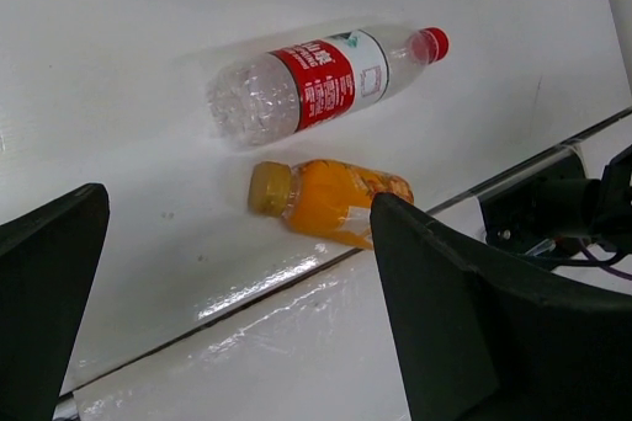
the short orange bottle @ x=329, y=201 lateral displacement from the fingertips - right by 6 cm
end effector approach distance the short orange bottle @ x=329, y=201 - 11 cm
